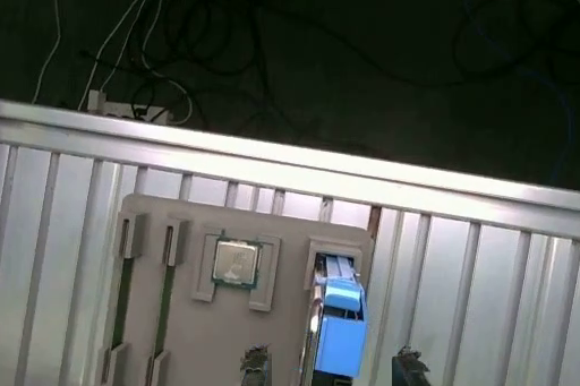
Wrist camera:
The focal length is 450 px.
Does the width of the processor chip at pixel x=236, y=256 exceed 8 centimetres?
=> Nope
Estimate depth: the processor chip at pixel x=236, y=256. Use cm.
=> 35.2
